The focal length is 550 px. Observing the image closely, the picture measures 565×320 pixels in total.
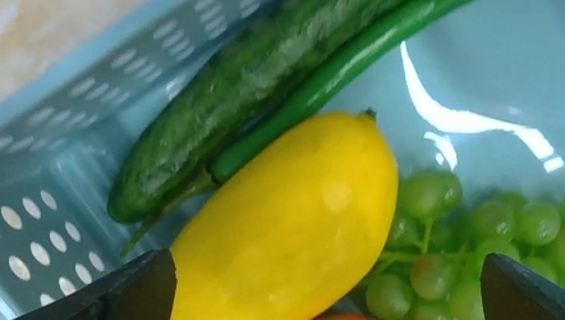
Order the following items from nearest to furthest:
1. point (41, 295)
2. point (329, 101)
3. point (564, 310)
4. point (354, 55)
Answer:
point (564, 310) → point (41, 295) → point (354, 55) → point (329, 101)

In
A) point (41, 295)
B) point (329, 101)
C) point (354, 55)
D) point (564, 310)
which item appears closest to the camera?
point (564, 310)

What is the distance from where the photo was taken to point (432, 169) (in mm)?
245

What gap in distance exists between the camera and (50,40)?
0.774ft

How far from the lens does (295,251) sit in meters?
0.188

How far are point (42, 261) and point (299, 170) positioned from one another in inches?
3.55

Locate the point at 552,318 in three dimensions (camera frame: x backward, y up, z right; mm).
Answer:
(-96, -29, 50)

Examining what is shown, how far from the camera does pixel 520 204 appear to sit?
0.228 metres

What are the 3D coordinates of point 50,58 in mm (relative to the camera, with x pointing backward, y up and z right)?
(-236, 41, -94)

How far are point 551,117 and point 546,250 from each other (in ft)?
0.214

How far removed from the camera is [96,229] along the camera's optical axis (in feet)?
0.766

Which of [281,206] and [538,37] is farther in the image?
[538,37]

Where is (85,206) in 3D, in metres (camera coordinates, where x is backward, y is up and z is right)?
(-0.235, -0.020, -0.082)

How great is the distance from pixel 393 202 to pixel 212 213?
6.7cm

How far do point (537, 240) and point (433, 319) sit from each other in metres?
0.053

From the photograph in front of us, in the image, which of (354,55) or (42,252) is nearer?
(42,252)

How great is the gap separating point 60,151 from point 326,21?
0.119 metres

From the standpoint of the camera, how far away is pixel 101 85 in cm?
18.1

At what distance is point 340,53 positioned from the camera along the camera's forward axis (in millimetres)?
218

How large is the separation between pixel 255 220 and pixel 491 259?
83 mm

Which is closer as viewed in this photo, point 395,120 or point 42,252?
point 42,252

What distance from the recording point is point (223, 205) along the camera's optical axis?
0.652 feet

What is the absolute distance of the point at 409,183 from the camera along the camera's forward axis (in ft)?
0.732
